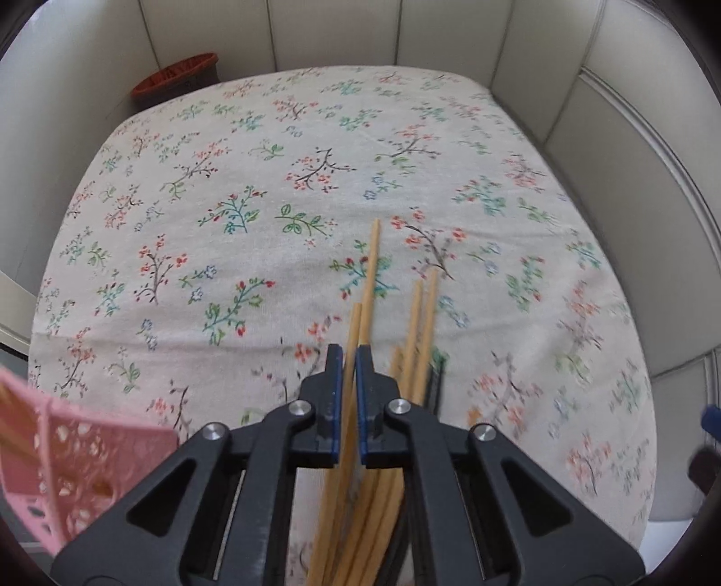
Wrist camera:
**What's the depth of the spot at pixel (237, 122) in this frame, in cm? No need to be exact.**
Approx. 24 centimetres.

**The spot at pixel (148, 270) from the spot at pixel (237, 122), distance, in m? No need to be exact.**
Approx. 0.18 metres.

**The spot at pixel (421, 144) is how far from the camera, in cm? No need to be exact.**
Approx. 23 centimetres.

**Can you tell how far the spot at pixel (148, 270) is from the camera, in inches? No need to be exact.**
Approx. 7 inches.

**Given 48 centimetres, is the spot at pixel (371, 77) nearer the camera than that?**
Yes.

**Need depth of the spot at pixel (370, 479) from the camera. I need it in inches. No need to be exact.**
Approx. 5 inches.

